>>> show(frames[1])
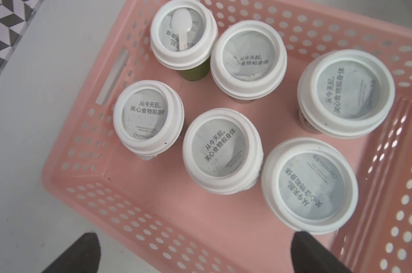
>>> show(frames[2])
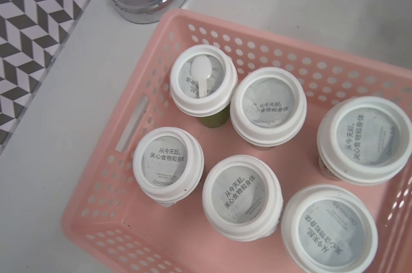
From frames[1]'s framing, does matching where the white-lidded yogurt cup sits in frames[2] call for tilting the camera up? yes
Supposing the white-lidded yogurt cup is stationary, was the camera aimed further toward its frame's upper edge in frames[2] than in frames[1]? yes
